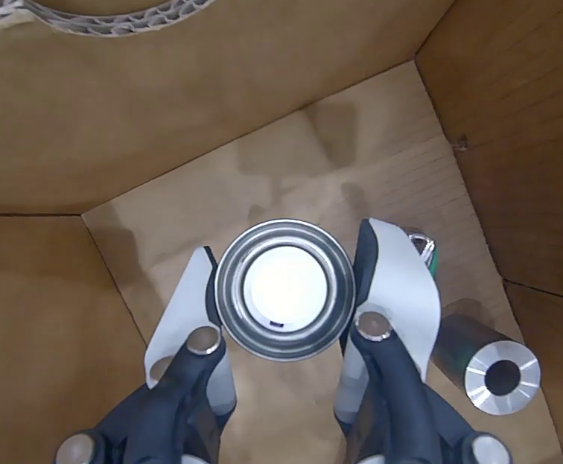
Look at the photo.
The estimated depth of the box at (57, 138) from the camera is 0.118 m.
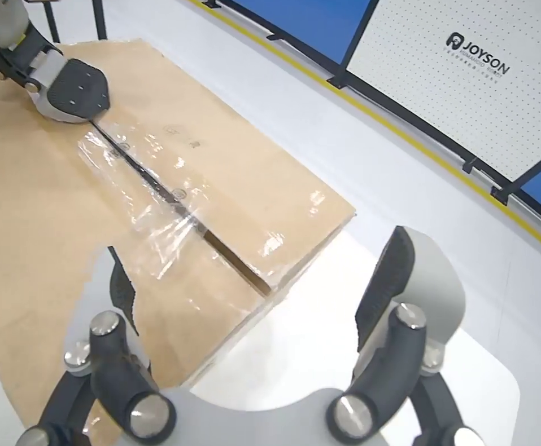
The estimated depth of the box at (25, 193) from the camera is 0.160 m.
